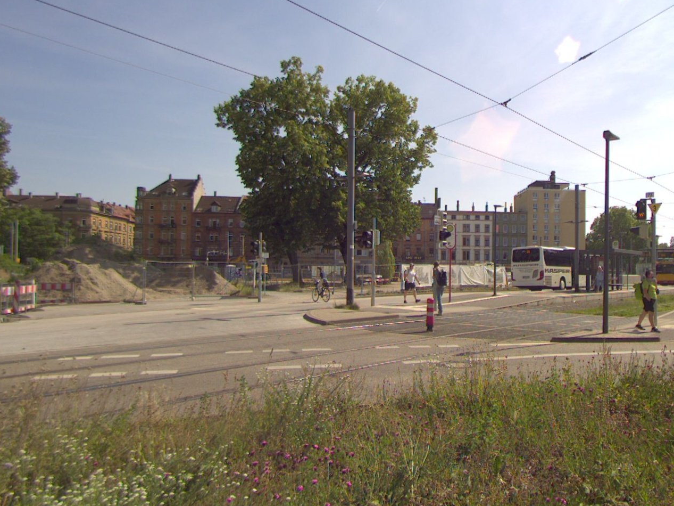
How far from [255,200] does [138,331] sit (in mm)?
38945

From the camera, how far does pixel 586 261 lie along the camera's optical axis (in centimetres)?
3406

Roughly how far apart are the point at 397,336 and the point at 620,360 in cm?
501

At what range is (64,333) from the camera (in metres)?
12.7

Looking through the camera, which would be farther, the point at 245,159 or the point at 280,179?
the point at 245,159

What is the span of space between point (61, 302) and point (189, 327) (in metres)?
13.3

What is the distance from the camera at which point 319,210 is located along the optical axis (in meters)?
50.2

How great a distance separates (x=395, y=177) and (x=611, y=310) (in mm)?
33159

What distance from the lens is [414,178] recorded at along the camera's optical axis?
175 ft

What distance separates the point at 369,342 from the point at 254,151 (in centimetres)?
3930

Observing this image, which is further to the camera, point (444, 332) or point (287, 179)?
point (287, 179)

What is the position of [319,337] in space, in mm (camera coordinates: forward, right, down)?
(11303, -347, 1733)

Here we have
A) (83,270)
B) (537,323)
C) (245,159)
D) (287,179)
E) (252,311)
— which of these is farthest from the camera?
(245,159)

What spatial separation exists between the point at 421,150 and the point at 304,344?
51.0 m

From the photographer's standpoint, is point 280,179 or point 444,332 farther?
point 280,179

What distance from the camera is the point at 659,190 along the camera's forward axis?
45.1 feet

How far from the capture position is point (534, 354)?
28.6 ft

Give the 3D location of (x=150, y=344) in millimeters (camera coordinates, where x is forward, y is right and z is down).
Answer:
(10667, -3540, 1699)

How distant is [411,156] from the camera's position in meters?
57.7

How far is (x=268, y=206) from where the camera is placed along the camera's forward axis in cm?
5123

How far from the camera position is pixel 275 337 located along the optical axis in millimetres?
11401

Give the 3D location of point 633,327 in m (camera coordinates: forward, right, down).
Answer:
(12.32, 7.46, 1.81)

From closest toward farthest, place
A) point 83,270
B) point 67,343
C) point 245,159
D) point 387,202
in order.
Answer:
point 67,343 → point 83,270 → point 245,159 → point 387,202
